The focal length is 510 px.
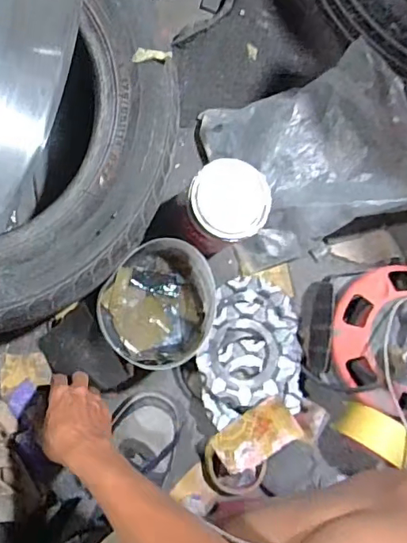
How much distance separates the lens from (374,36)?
77.5 centimetres

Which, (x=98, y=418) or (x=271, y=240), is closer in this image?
(x=98, y=418)

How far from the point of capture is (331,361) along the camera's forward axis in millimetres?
742

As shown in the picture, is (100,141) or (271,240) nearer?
(100,141)

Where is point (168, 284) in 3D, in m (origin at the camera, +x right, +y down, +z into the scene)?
(-0.053, 0.017, 0.707)

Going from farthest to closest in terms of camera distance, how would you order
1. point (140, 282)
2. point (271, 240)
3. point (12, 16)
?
point (271, 240), point (140, 282), point (12, 16)

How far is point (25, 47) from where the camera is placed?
0.555 m

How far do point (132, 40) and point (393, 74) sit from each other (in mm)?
374

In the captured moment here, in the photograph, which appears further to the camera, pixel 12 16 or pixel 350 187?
pixel 350 187

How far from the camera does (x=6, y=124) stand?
1.838 ft

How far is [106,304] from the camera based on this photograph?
0.674 metres

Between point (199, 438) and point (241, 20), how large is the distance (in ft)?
2.089

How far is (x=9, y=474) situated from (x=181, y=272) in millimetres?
344

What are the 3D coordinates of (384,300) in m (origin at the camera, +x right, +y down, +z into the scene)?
(0.234, 0.038, 0.734)

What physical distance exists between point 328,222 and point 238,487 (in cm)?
38.4

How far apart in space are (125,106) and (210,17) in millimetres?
303

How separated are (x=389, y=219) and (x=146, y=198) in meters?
0.433

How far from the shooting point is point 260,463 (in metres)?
0.724

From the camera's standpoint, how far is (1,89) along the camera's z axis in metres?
0.561

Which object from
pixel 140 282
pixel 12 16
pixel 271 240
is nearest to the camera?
pixel 12 16

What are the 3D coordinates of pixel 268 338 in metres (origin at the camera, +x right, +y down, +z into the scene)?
(0.085, 0.094, 0.748)

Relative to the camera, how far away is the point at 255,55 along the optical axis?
814mm

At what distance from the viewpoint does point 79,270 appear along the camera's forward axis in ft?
1.814
